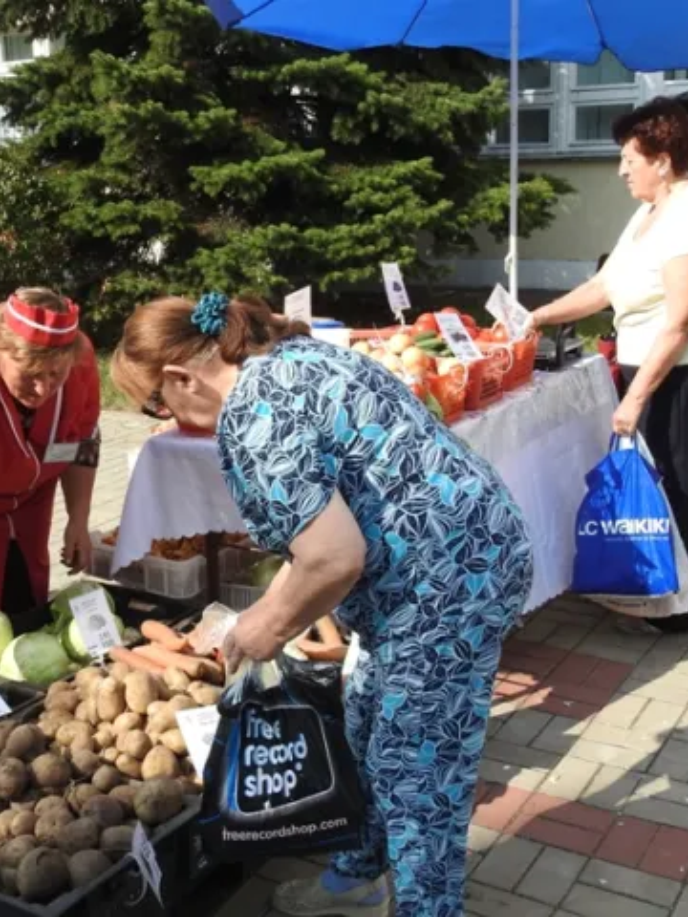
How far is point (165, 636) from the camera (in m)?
3.429
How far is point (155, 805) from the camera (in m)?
2.619
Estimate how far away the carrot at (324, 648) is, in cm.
341.6
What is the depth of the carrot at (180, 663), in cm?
325.5
